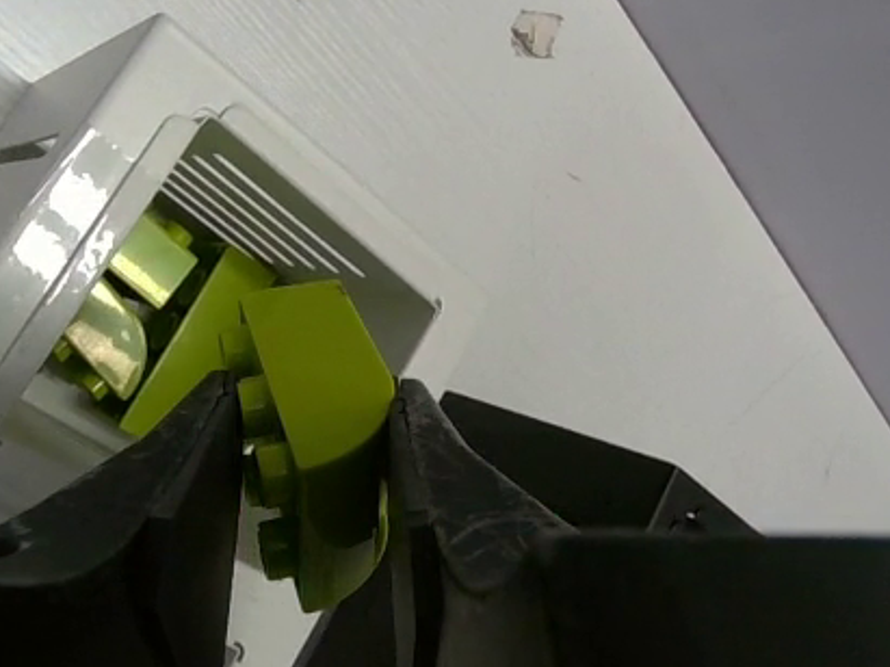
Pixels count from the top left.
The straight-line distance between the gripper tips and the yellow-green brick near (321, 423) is 15 mm.
